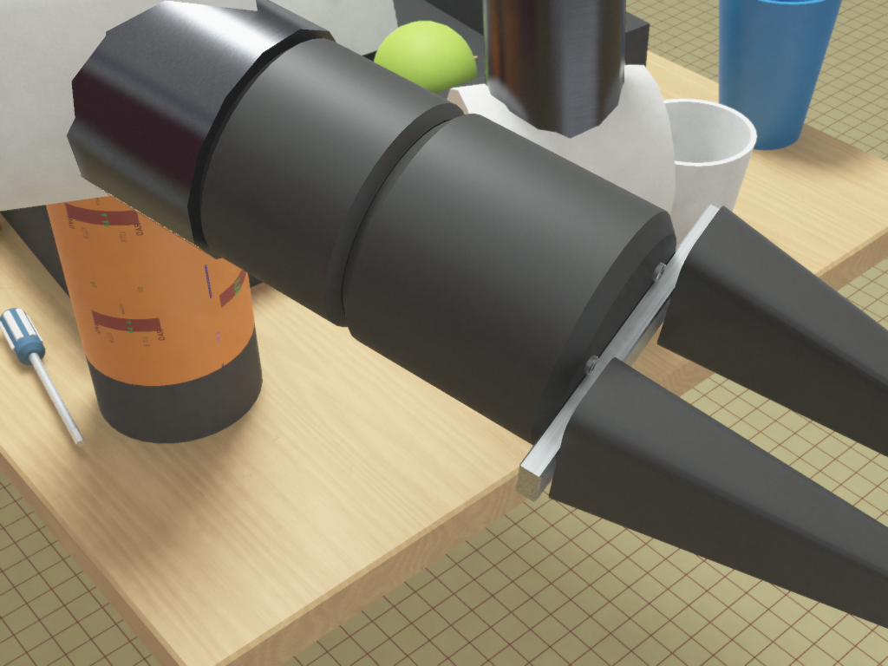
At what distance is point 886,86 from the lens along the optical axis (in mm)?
2400

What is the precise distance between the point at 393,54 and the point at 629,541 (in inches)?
34.43

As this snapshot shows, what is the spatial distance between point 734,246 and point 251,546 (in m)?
0.353

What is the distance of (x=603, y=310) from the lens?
0.295 meters

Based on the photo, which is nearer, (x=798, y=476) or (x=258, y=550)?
(x=798, y=476)

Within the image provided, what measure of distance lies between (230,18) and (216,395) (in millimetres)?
342

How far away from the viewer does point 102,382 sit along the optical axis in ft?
2.130

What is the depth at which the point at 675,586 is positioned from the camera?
4.936 ft

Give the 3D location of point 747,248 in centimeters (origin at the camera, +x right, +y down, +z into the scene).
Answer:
(7.5, -2.1, 31.7)

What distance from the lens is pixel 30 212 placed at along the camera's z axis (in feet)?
2.471

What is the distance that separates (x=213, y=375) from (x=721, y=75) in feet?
1.359

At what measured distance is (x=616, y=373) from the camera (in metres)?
0.294

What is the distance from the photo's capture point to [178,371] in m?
0.632

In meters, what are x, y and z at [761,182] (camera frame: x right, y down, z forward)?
(0.206, -0.098, 0.836)

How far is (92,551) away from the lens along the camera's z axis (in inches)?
23.85

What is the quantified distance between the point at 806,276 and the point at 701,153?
18.73 inches

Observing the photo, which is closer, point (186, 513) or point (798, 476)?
point (798, 476)

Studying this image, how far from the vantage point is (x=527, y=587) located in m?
1.508

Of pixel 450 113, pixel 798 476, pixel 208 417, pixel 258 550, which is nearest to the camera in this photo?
pixel 798 476

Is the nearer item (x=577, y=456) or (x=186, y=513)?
(x=577, y=456)

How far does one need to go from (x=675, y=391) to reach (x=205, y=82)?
1.443 ft

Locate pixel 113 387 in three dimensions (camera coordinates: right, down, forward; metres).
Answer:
(-0.166, 0.027, 0.645)

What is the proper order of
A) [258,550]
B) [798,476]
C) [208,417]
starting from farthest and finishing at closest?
[208,417] → [258,550] → [798,476]
